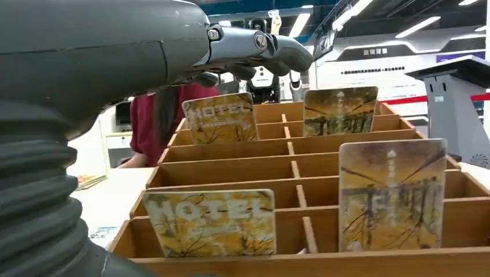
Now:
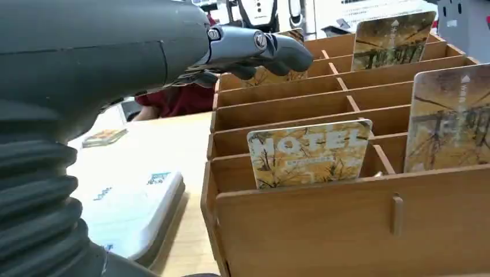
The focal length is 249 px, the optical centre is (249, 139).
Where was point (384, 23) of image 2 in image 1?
[330, 94]
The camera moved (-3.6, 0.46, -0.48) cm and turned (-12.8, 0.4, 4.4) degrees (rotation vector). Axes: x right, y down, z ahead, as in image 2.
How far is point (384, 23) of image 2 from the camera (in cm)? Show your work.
Same point in image 1: (330, 94)
Lens distortion: small
Without the rotation = (330, 94) rotated by (12.8, -0.4, -4.4) degrees = (328, 27)
Disparity in x = 328 - 384 = -56 px
Pixels from centre = 328 - 249 = 79 px
Depth = (focal length · move right - pixels from centre · move ahead) / disparity = (249 · (-3.6) - 79 · (-0.48)) / (-56) = (-896.4 - (-37.92)) / (-56) = -858.48 / (-56) = 15.3 cm
